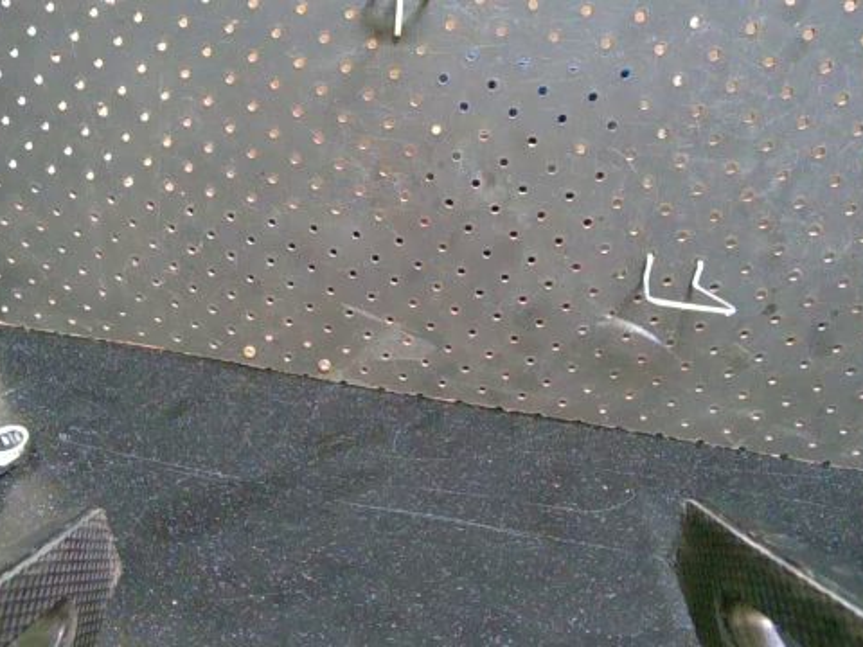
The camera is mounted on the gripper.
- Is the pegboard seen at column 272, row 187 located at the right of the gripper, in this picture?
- nope
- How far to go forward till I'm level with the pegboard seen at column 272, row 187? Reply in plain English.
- Close to 0.267 metres.
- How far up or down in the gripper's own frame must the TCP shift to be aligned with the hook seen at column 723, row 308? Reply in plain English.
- Shift 0.065 metres down.
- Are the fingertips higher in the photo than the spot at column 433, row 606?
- Yep.
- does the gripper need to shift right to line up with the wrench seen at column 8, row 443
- nope
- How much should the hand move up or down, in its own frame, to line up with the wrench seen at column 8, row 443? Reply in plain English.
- Move the gripper 0.126 metres down.
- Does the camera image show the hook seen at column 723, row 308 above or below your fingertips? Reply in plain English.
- The hook seen at column 723, row 308 appears above the fingertips in the camera image.
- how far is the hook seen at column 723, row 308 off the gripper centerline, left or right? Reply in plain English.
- 0.180 metres right, roughly.
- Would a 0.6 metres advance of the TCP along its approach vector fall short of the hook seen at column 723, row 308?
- nope
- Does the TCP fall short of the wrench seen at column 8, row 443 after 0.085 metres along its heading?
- yep
